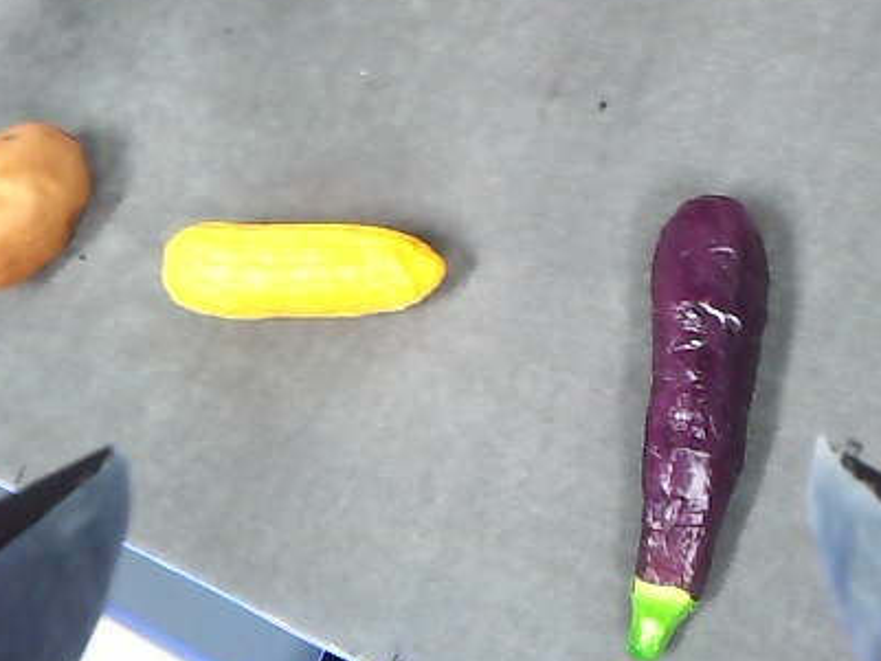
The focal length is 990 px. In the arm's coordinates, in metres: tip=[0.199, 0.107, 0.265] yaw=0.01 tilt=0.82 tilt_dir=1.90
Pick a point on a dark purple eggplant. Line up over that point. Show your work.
Dark purple eggplant: at (699, 396)
Spot straight below the gripper: (692, 609)
Gap right in the picture: about 0.010 m
Gap up in the picture: about 0.069 m
Picture right, in the arm's axes = (cos(yaw), sin(yaw)) = (cos(0.01), sin(0.01)) = (1.000, 0.010)
Picture up, in the arm's axes = (-sin(yaw), cos(yaw)) = (-0.010, 1.000)
Move = gap right * picture right + gap up * picture up = 0.010 * (1.000, 0.010) + 0.069 * (-0.010, 1.000) = (0.009, 0.069) m
Target = tip + move = (0.199, 0.107) + (0.009, 0.069) = (0.208, 0.176) m
Distance to move = sqrt(0.009^2 + 0.069^2) = 0.070 m
Lined up already (within 0.02 m)? 0.070 >= 0.02, so no
